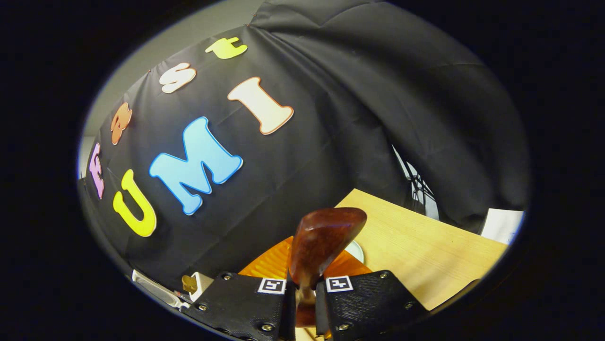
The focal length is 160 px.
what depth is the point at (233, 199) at Depth: 529 mm.
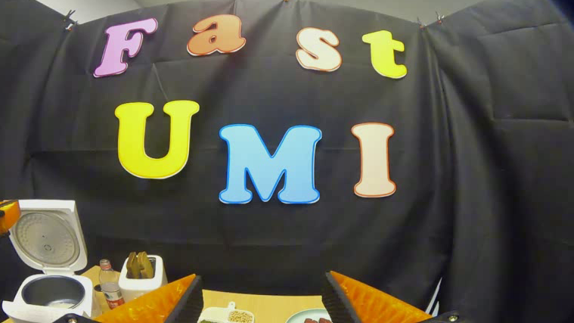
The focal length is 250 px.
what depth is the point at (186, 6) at Depth: 835 mm.
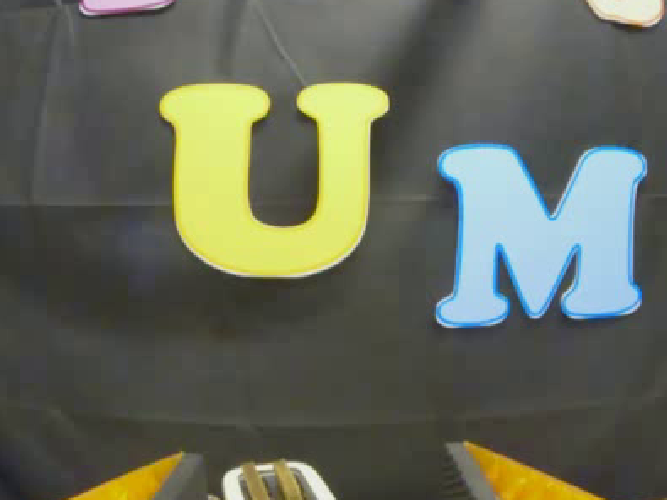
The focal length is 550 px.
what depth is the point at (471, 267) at Depth: 693 mm.
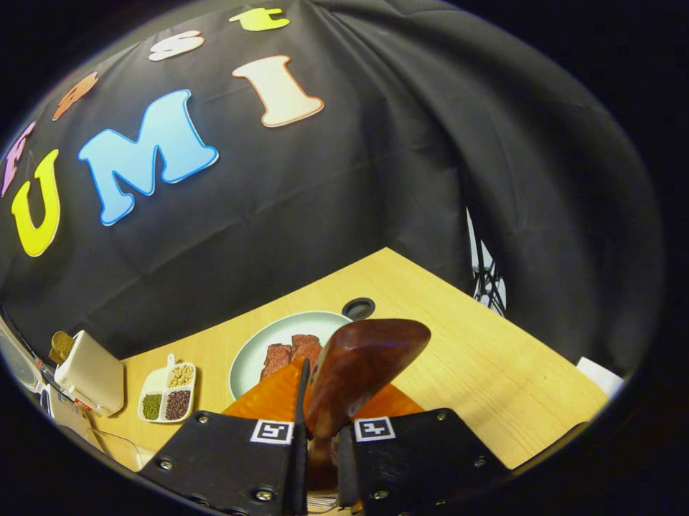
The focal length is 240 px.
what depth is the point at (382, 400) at Depth: 87 mm.
